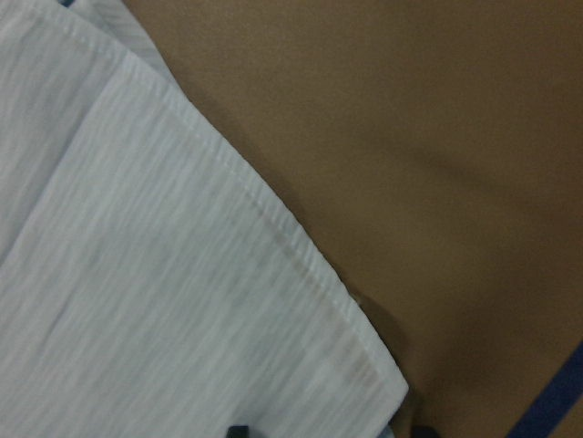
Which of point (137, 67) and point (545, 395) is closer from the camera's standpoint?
point (545, 395)

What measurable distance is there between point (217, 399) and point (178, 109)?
0.108 m

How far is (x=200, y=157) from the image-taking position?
15.6 cm

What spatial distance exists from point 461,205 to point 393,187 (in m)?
0.023

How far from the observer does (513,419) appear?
0.139 meters

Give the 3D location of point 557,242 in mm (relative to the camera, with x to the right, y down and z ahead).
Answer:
(86, 8, 137)

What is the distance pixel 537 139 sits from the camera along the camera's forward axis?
13.8 cm

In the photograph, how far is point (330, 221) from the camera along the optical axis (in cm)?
15.0

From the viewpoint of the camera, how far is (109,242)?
162mm

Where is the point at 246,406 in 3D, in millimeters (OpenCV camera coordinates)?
(-17, 68, 151)

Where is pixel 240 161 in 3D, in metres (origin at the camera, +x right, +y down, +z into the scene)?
(-0.019, -0.021, 0.154)

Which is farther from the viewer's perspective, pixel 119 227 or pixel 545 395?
pixel 119 227

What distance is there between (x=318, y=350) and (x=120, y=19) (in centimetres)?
14.5

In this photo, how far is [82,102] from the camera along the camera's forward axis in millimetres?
162

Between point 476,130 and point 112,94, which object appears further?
point 112,94

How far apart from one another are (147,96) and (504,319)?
15.0 cm

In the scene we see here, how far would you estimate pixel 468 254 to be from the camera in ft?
0.464

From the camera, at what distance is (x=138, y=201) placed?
0.160 meters

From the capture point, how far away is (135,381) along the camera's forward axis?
16.0 centimetres

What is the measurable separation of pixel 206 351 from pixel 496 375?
10.1cm

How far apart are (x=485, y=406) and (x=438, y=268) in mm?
48
